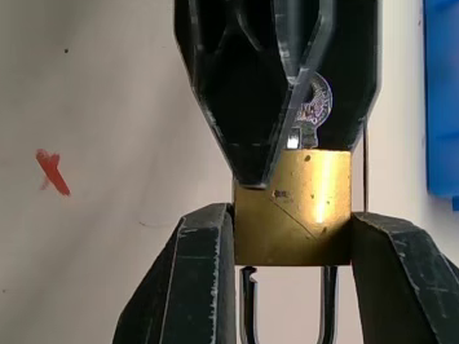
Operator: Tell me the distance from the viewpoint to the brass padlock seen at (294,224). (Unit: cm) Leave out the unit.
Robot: 10.3
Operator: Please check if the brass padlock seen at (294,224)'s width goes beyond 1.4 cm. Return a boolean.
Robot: True
